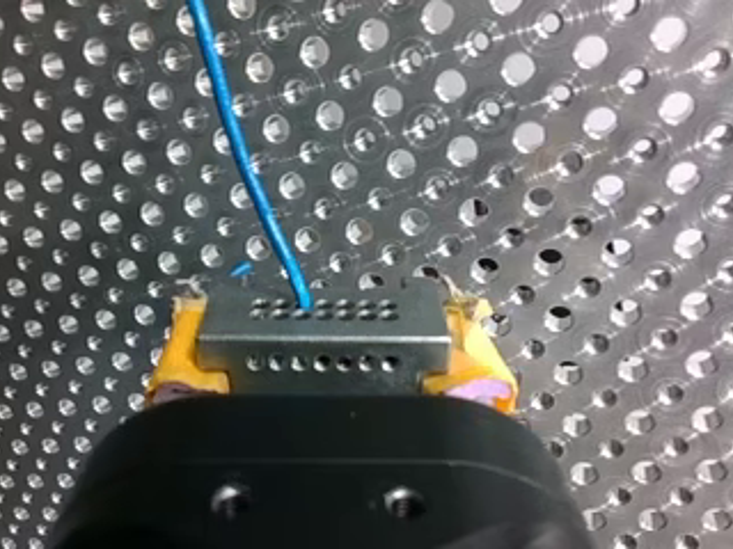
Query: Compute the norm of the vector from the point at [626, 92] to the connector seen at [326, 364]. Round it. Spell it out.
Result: five inches
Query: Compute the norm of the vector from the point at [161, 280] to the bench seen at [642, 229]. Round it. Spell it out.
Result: seven inches
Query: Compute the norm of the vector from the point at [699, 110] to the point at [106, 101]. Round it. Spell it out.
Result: eight inches
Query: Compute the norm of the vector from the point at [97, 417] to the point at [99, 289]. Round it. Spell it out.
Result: three inches
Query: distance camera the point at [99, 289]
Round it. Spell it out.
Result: eleven inches
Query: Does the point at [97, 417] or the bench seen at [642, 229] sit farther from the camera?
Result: the point at [97, 417]
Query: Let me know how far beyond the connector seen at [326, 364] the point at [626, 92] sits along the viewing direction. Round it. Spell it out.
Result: three inches
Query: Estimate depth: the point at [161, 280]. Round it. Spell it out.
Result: eleven inches
